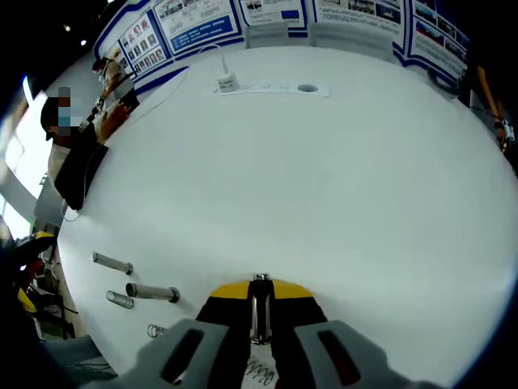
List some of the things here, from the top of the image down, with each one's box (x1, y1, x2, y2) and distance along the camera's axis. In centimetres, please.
- white charger plug: [218, 72, 239, 93]; 29.4 cm
- white power strip: [206, 82, 329, 97]; 29.2 cm

